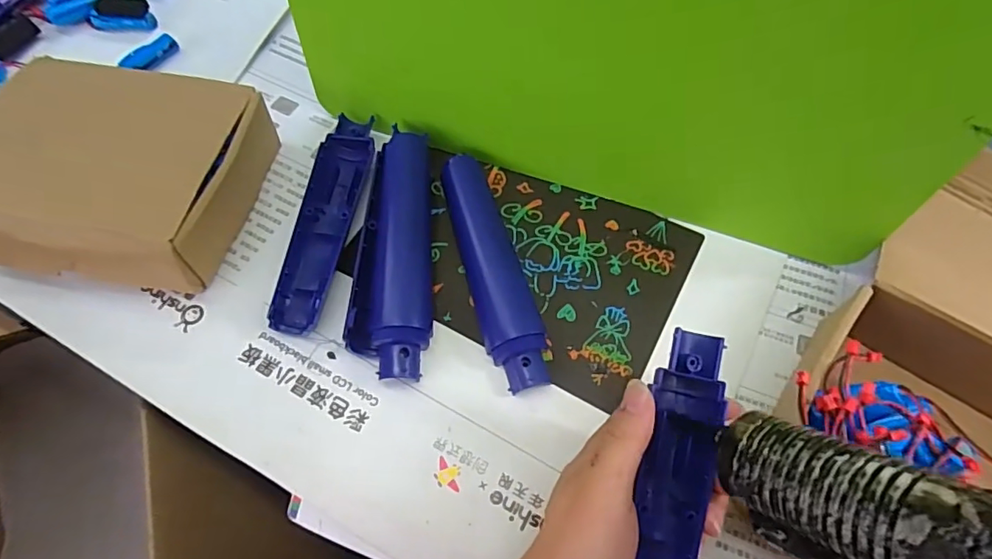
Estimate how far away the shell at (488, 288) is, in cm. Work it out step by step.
Endpoints: (455, 155), (531, 387)
True size ≈ 16.1 cm
Size in pixels = √((531 - 455)² + (387 - 155)²) = 244 px
Focal length ≈ 540 px
Depth = focal length · true size / size in pixels = 540 · 16.1 / 244 = 35.6 cm
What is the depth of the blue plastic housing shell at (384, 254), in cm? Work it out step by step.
Endpoints: (420, 134), (381, 380)
True size ≈ 16.3 cm
Size in pixels = √((420 - 381)² + (380 - 134)²) = 249 px
Depth = focal length · true size / size in pixels = 540 · 16.3 / 249 = 35.3 cm
